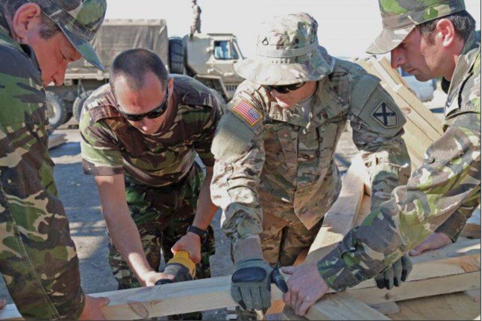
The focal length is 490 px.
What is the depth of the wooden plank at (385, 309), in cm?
207.8
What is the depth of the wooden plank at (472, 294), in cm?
214.3
